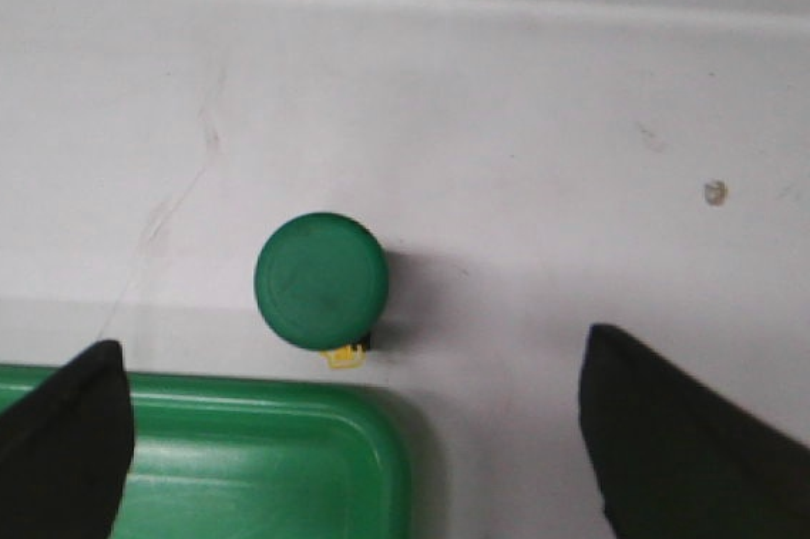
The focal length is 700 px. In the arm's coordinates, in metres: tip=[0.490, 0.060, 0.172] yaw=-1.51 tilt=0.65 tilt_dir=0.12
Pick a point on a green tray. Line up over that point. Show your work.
Green tray: at (251, 467)
Going straight down, the gripper lands at: (387, 399)
Error right in the image ≈ -0.050 m
Error up in the image ≈ -0.022 m
Image right, in the arm's axes = (cos(yaw), sin(yaw)) = (cos(-1.51), sin(-1.51)) = (0.061, -0.998)
Image up, in the arm's axes = (-sin(yaw), cos(yaw)) = (0.998, 0.061)
Move = error right × image right + error up × image up = -0.050 × (0.061, -0.998) + (-0.022) × (0.998, 0.061) = (-0.025, 0.049) m
Goal = tip + move = (0.490, 0.060) + (-0.025, 0.049) = (0.465, 0.109) m
Distance to move = √((-0.025)² + 0.049²) = 0.055 m
Lined up to begin with (within 0.02 m)? 0.055 ≥ 0.02, so no
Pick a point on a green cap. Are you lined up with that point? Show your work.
Green cap: at (321, 283)
Going straight down, the gripper lands at: (387, 399)
Error right in the image ≈ -0.016 m
Error up in the image ≈ 0.030 m
Image right, in the arm's axes = (cos(yaw), sin(yaw)) = (cos(-1.51), sin(-1.51)) = (0.061, -0.998)
Image up, in the arm's axes = (-sin(yaw), cos(yaw)) = (0.998, 0.061)
Move = error right × image right + error up × image up = -0.016 × (0.061, -0.998) + 0.030 × (0.998, 0.061) = (0.029, 0.018) m
Goal = tip + move = (0.490, 0.060) + (0.029, 0.018) = (0.519, 0.078) m
Distance to move = √(0.029² + 0.018²) = 0.034 m
Lined up (within 0.02 m)? 0.034 ≥ 0.02, so no
